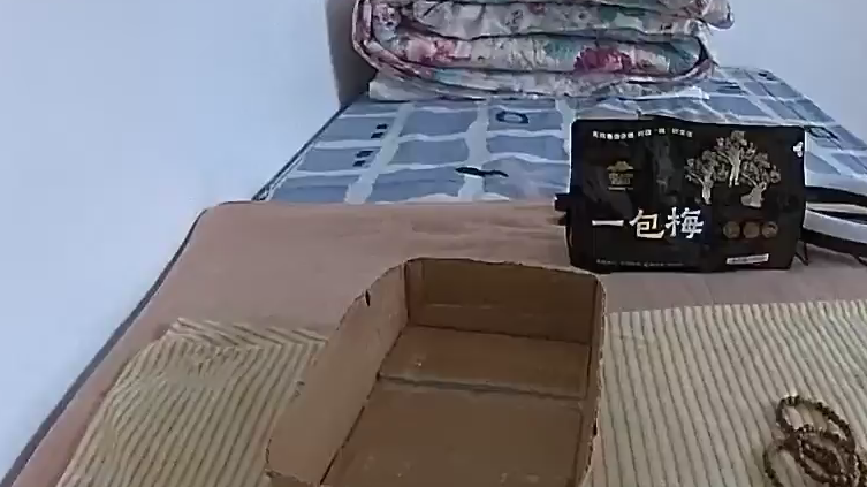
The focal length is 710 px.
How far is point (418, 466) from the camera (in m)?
0.449
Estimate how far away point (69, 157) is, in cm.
52.8
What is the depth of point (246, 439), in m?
0.474
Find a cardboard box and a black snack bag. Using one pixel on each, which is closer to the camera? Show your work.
Cardboard box: at (435, 434), depth: about 47.6 cm
Black snack bag: at (666, 196), depth: about 65.7 cm
Compare the depths: 47.6 < 65.7
Answer: cardboard box
